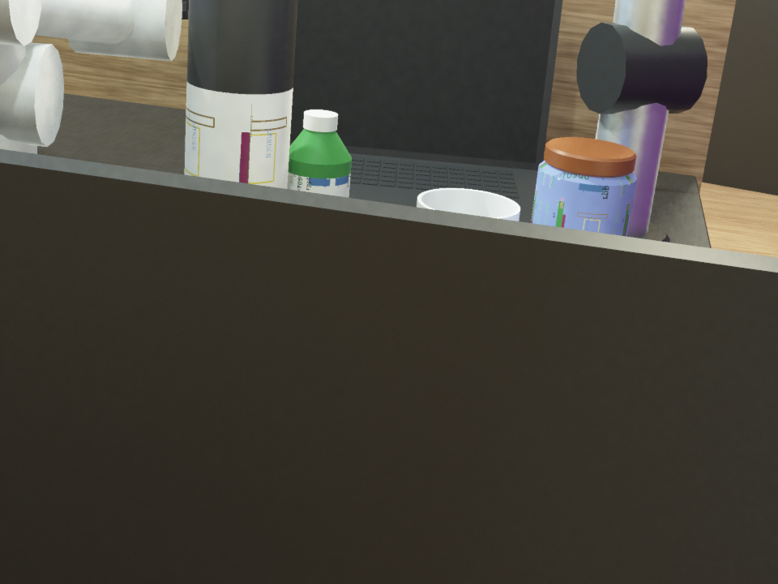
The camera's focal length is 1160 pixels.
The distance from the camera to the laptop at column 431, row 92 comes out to 4.4 feet.
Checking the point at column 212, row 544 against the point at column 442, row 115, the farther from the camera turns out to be the point at column 442, row 115.
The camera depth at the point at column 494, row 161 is 4.5 feet.
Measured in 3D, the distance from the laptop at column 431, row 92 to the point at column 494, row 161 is 0.4 feet.
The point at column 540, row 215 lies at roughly 3.0 feet from the camera.
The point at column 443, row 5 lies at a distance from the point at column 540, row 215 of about 1.6 feet.
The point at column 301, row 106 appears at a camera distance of 4.4 feet.
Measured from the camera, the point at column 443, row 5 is 4.3 feet away.
